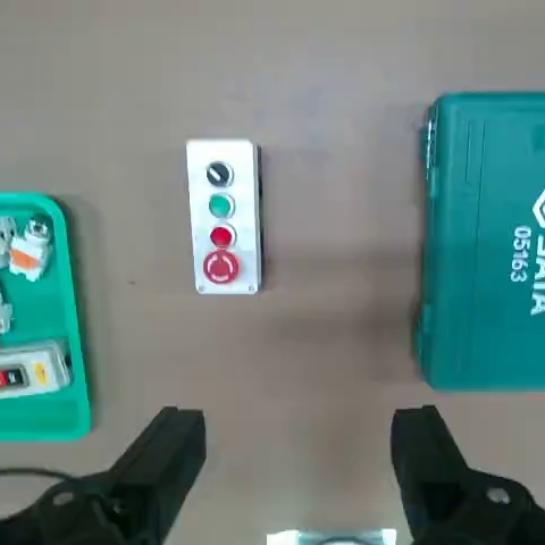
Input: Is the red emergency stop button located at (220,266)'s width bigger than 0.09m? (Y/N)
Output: N
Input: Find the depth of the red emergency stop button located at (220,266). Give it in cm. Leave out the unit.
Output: 48.0
